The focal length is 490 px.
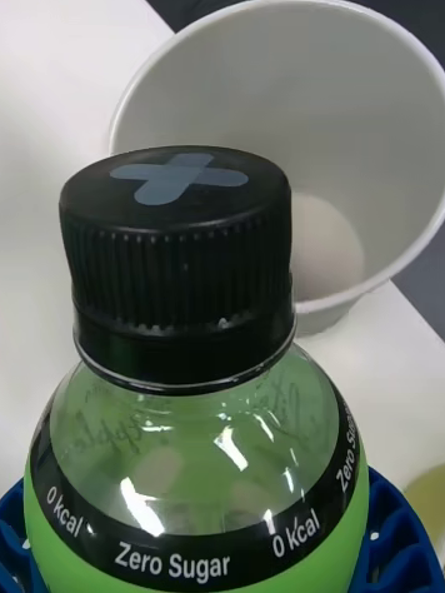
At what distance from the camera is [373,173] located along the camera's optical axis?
406 millimetres

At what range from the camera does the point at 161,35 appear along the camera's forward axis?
1.991 ft

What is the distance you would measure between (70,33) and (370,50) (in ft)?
1.545

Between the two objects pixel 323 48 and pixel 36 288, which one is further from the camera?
pixel 36 288

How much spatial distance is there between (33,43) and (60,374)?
0.446 meters

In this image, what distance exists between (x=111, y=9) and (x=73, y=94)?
132 mm

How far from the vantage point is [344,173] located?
1.469 ft

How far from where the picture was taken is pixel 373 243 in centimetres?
45.6

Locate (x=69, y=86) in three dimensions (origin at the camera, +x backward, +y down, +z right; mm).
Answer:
(-611, -265, -193)

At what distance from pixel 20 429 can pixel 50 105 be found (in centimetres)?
39.3

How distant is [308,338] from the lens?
19.15 inches

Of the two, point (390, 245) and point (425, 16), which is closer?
point (390, 245)

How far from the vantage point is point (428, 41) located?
136.4cm

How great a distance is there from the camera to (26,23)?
651 millimetres

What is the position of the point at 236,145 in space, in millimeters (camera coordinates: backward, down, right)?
(-435, -133, 12)

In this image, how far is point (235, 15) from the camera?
318 mm

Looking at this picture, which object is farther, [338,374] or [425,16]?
[425,16]
